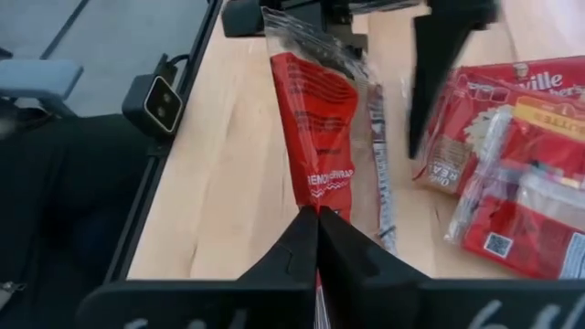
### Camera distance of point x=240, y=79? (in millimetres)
329

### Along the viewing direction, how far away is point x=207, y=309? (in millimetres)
35

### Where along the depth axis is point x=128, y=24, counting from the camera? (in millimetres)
1904

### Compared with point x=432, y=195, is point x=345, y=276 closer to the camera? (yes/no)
yes

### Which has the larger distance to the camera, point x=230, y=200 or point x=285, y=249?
point x=230, y=200

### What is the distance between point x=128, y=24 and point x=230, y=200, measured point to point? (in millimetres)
2150

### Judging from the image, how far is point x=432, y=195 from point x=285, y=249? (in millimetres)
194

